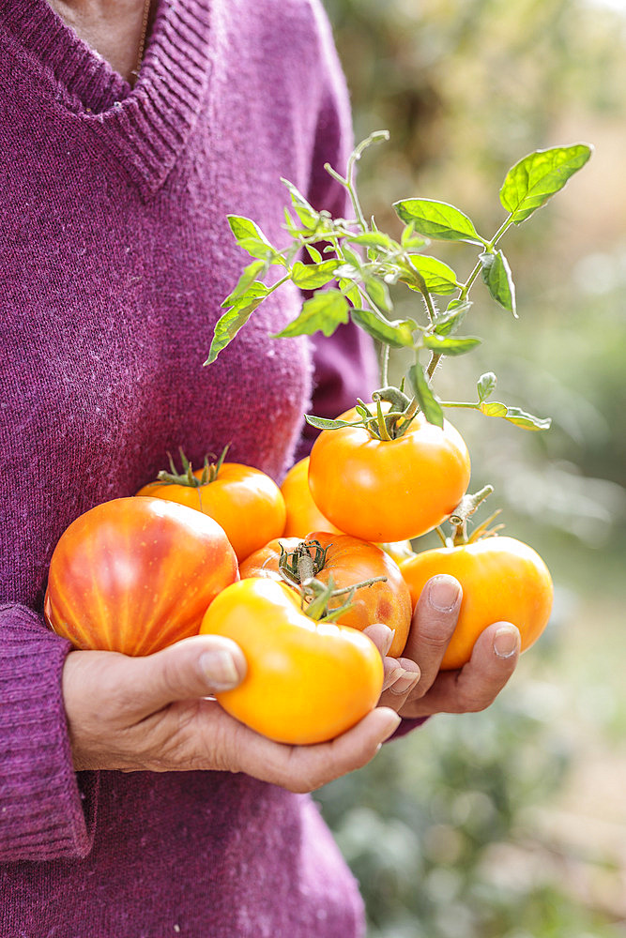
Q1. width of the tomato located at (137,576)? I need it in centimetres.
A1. 9.2 centimetres

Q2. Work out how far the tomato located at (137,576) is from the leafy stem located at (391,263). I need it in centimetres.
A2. 18.7 centimetres

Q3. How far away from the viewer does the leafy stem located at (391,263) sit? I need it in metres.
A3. 0.579 metres

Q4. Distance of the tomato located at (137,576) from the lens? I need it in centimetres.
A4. 60.8 centimetres

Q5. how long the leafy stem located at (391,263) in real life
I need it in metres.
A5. 0.183 metres

